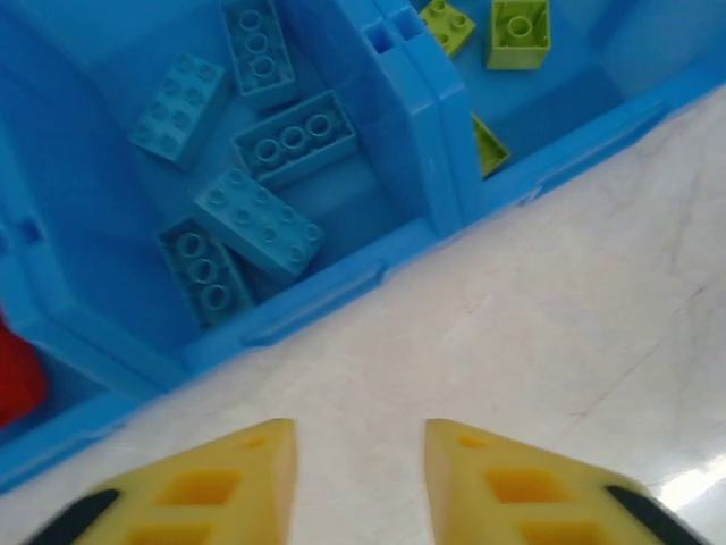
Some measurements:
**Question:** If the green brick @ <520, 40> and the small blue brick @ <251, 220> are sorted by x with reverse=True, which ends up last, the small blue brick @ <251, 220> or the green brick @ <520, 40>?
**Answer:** The small blue brick

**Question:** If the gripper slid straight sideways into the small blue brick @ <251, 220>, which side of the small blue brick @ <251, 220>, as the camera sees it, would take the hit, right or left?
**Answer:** Right

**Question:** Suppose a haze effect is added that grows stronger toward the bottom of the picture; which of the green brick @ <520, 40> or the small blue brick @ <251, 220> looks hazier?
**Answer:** The small blue brick

